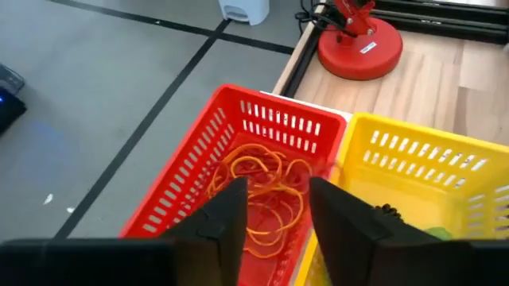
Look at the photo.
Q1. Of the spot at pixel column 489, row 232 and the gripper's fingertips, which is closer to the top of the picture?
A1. The gripper's fingertips.

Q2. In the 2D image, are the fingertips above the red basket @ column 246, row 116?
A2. No.

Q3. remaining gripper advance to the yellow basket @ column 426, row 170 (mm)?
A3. 92 millimeters.

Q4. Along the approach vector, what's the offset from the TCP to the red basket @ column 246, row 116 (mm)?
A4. 143 millimeters.

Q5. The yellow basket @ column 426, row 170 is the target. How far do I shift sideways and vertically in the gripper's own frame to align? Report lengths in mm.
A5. Right 127 millimeters, down 34 millimeters.

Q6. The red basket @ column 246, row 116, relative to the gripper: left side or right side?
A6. Left.

